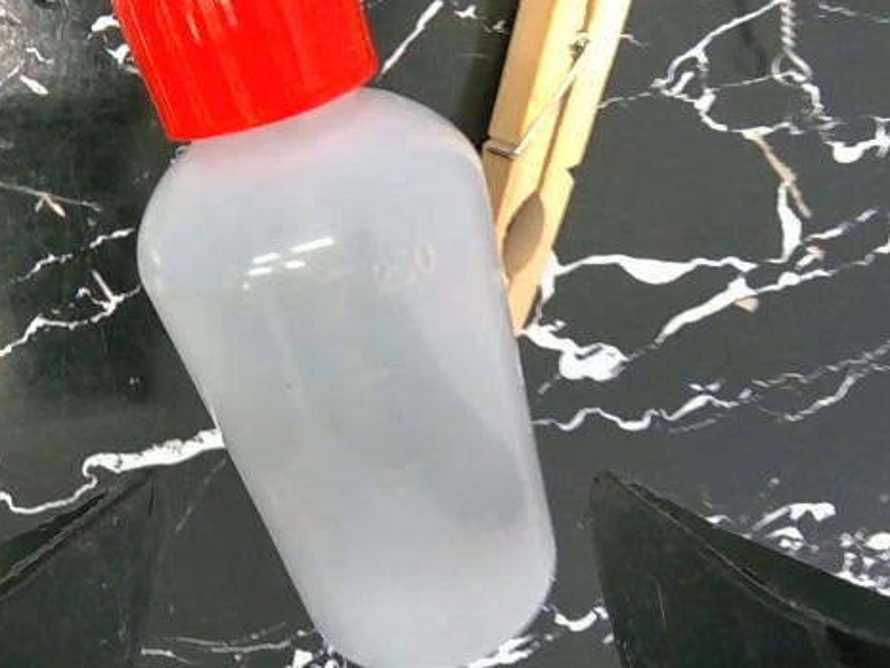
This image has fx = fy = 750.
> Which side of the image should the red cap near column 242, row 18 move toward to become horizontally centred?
Right
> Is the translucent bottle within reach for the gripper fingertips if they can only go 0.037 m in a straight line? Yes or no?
No
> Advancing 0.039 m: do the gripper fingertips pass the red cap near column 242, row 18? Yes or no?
Yes
